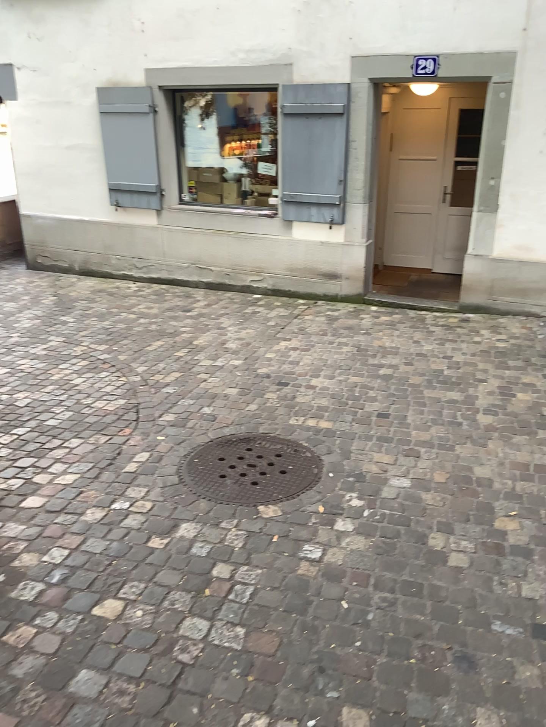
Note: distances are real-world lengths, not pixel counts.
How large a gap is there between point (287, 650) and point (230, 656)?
7.2 inches

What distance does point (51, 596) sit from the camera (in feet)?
7.24

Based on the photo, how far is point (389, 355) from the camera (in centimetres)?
460

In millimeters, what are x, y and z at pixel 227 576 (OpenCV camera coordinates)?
(-168, 837, 2287)

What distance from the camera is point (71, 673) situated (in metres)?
1.87

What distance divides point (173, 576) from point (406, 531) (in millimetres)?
975

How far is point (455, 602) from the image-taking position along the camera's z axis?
2119 mm

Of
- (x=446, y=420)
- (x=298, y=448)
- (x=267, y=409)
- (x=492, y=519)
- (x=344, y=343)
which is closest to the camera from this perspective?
(x=492, y=519)

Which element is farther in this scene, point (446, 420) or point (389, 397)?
point (389, 397)

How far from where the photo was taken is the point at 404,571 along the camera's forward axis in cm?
230

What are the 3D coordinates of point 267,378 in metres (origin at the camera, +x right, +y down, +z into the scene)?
(-0.03, 0.16, 4.26)

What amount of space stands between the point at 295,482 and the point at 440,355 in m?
2.08

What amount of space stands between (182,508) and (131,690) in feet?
3.24

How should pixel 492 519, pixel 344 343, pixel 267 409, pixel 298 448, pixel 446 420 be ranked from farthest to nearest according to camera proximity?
pixel 344 343
pixel 267 409
pixel 446 420
pixel 298 448
pixel 492 519

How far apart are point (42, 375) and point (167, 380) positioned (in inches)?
40.3

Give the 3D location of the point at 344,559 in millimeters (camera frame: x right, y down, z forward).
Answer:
(283, 800, 2369)

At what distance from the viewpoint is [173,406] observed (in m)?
3.86

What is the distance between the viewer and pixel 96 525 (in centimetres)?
263

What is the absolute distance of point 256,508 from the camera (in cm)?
274

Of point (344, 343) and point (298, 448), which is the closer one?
point (298, 448)

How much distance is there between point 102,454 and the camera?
3285 millimetres

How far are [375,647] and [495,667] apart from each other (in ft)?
1.18
